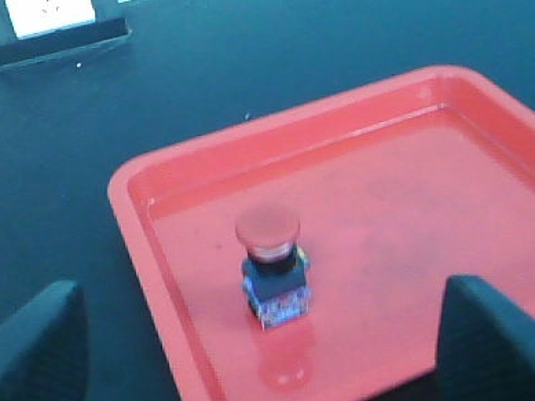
Is the red tray right of the gripper or left of it? Format: JSON Answer: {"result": "right"}
How deep is the red tray relative to the fingertips, in the gripper's pointing direction (centimetres)? Format: JSON Answer: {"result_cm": 39.0}
